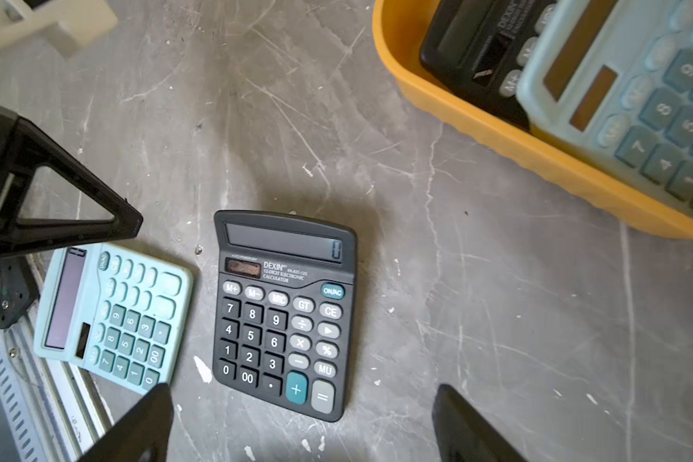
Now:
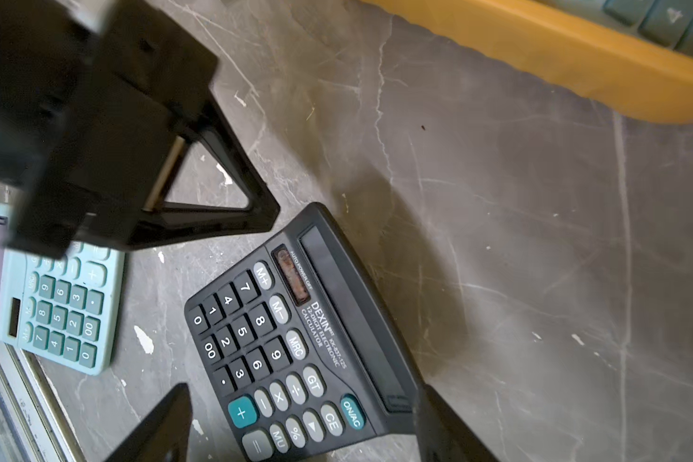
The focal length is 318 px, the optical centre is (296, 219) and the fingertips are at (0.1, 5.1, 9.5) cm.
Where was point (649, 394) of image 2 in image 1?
[649, 449]
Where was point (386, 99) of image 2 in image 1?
[436, 186]
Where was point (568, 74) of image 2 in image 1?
[585, 193]
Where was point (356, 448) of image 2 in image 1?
out of view
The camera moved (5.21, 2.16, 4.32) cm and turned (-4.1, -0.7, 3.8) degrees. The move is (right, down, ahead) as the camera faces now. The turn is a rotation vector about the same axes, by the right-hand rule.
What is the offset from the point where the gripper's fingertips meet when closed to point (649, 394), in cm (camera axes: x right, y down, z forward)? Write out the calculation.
In image 1: (649, 449)
Lens distortion: small
Without the rotation = (649, 449) rotated by (4.1, 0.7, -3.8) degrees = (655, 396)
Disparity in x = 655 − 649 = 6 px, too small to triangulate
Depth by eye ≈ 15.4 cm
Right of the camera ≈ 17.2 cm
Down from the camera ≈ 8.0 cm
Offset = (right, down, depth) − fingertips = (17.2, 8.0, 15.4) − (0.1, 5.1, 9.5) = (17.1, 2.9, 5.9) cm
Would closing now pinch that exact spot? no
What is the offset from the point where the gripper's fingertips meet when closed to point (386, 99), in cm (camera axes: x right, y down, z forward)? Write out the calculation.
In image 1: (436, 186)
Lens distortion: small, but non-square pixels can throw off triangulation
Depth by eye ≈ 20.0 cm
Right of the camera ≈ 5.7 cm
Down from the camera ≈ -7.1 cm
Offset = (right, down, depth) − fingertips = (5.7, -7.1, 20.0) − (0.1, 5.1, 9.5) = (5.6, -12.2, 10.5) cm
Would closing now pinch that exact spot? no
